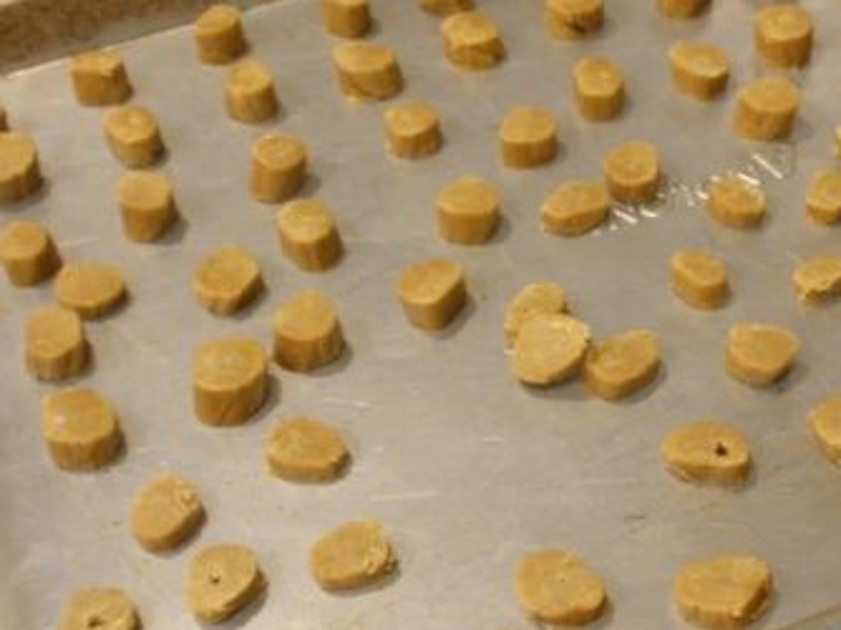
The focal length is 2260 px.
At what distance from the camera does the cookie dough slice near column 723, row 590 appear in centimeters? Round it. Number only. 60
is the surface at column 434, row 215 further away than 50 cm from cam Yep
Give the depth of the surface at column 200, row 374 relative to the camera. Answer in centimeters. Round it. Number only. 66
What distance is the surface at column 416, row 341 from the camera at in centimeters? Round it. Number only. 69
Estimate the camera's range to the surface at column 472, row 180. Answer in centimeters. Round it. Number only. 73
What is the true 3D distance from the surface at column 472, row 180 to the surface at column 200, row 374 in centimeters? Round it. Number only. 12
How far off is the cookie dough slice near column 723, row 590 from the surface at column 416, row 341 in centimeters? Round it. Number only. 14
